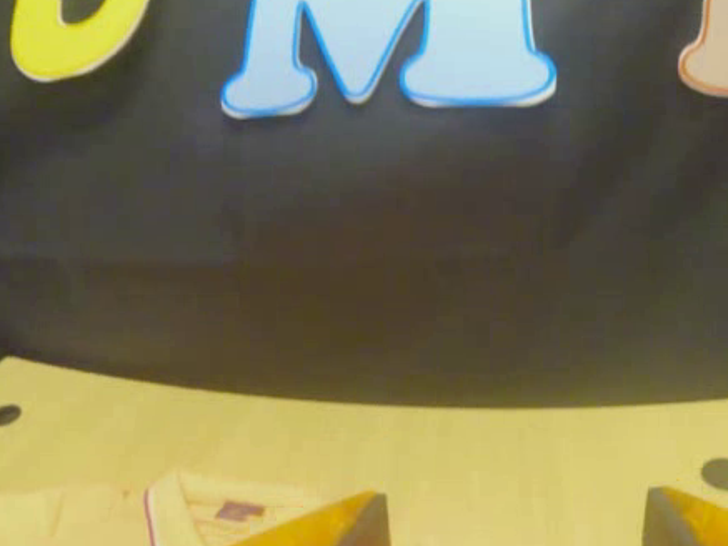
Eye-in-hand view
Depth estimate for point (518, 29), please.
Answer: Around 477 millimetres
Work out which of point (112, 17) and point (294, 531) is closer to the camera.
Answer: Point (294, 531)
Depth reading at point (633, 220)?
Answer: Around 511 millimetres
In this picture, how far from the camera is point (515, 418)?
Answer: Around 579 millimetres
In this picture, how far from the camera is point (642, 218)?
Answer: Around 507 millimetres
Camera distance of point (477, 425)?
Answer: Around 575 millimetres
